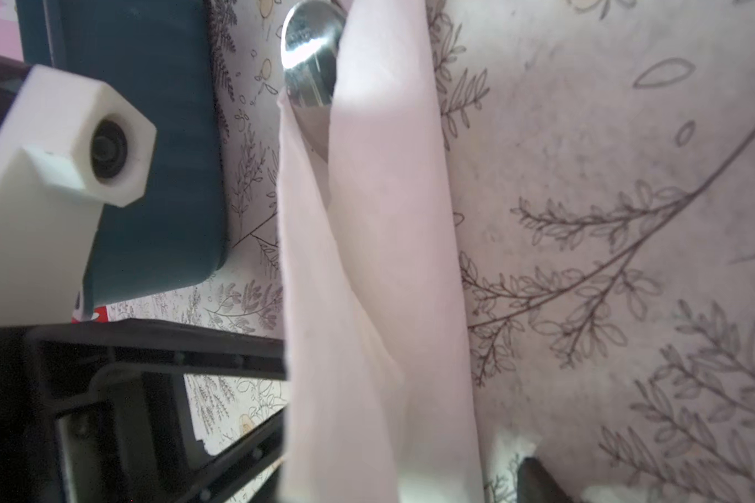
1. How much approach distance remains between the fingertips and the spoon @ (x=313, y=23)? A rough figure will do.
0.06 metres.
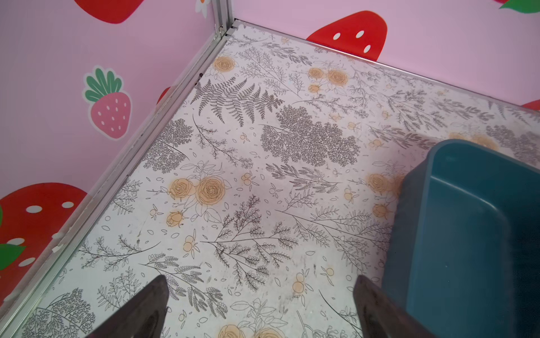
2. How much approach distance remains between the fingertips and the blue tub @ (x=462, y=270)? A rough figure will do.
0.09 metres.
